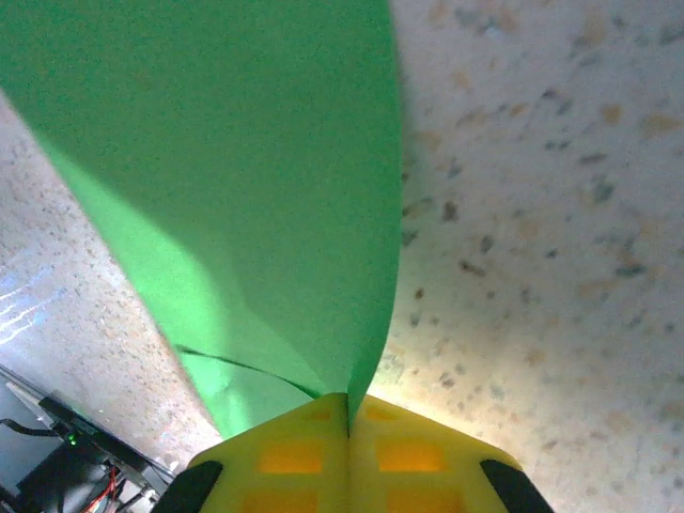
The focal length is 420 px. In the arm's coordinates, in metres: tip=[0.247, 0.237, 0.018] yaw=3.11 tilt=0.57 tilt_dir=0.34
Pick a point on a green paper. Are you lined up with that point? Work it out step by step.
Green paper: at (235, 160)
Spot straight below the gripper: (369, 385)
Error right in the image: about -0.029 m
Error up in the image: about 0.051 m
Image right, in the arm's axes = (cos(yaw), sin(yaw)) = (cos(3.11), sin(3.11)) = (-1.000, 0.032)
Image up, in the arm's axes = (-sin(yaw), cos(yaw)) = (-0.032, -1.000)
Move = error right * image right + error up * image up = -0.029 * (-1.000, 0.032) + 0.051 * (-0.032, -1.000) = (0.027, -0.052) m
Target = tip + move = (0.247, 0.237) + (0.027, -0.052) = (0.274, 0.185) m
Length of the move = sqrt(0.027^2 + (-0.052)^2) = 0.059 m
Lined up (within 0.02 m)? 0.059 >= 0.02, so no
